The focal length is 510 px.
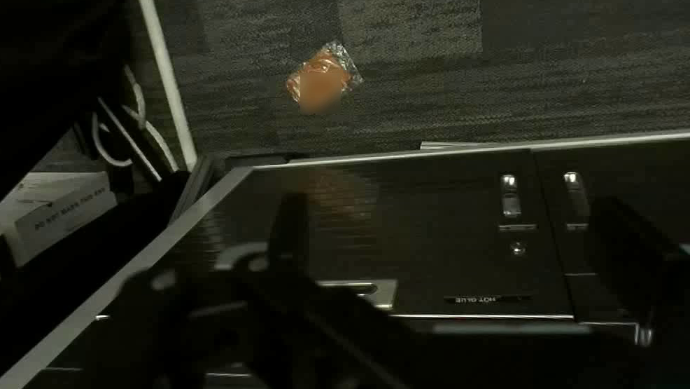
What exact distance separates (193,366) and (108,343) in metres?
0.03

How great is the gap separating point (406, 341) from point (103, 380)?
0.159 feet

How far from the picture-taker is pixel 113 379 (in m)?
0.08

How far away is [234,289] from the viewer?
11.2 centimetres

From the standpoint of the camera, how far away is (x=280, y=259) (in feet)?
0.40

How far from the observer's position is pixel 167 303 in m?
0.10

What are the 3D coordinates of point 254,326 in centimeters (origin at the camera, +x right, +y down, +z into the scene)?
(-2.0, 2.9, 11.5)

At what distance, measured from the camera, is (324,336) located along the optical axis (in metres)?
0.09

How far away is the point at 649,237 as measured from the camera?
0.13m

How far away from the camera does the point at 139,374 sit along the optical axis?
0.08 meters

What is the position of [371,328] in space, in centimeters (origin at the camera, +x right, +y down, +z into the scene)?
(0.4, 2.3, 8.8)

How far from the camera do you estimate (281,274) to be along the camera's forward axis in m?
0.11

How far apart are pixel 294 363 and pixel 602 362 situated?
55 millimetres

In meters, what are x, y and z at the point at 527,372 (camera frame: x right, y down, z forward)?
(0.030, 0.030, 0.085)

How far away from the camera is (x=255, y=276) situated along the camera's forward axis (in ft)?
0.36

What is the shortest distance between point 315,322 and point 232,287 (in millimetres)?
31
